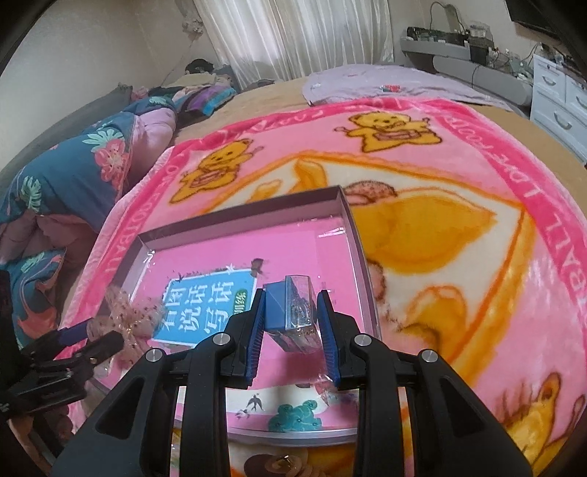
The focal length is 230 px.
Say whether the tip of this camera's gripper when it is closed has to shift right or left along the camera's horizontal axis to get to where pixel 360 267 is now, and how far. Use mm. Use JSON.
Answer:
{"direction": "right", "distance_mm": 54}

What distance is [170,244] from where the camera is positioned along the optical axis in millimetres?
296

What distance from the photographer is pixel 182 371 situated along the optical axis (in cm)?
5.9

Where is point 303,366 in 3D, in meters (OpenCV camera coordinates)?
(0.009, 0.095, 0.151)

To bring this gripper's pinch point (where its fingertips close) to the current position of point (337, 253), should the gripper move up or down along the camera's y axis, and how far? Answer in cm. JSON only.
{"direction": "up", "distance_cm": 2.4}

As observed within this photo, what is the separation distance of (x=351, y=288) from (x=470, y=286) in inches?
4.46

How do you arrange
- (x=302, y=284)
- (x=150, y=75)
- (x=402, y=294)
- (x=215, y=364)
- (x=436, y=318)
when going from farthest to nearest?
(x=150, y=75) > (x=402, y=294) > (x=436, y=318) > (x=302, y=284) > (x=215, y=364)

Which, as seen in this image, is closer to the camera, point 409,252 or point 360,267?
point 360,267

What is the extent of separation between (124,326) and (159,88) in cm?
220.4

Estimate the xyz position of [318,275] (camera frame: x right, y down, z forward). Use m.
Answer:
(0.026, 0.032, 0.206)

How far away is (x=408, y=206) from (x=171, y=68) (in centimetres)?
284.5

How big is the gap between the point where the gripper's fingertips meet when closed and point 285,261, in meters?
0.102

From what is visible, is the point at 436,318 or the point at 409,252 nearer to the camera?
the point at 436,318

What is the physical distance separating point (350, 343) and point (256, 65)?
2.794 meters

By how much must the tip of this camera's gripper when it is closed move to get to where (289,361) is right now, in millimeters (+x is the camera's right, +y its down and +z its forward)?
(-3, 56, 27)

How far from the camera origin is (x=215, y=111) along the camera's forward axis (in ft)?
3.497

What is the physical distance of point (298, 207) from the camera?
253 mm

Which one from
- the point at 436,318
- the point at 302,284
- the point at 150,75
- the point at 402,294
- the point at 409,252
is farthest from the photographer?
the point at 150,75

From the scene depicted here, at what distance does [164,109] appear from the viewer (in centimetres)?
82.8

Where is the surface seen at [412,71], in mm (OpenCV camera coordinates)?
(697, -976, 873)

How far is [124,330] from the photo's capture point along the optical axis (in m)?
0.180

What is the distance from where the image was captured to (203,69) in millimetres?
1837

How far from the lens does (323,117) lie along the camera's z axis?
48.7cm

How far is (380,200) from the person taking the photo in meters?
0.255

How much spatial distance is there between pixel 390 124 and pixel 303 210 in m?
0.318

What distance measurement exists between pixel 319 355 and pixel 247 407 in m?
0.070

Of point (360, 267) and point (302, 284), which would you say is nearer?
point (302, 284)
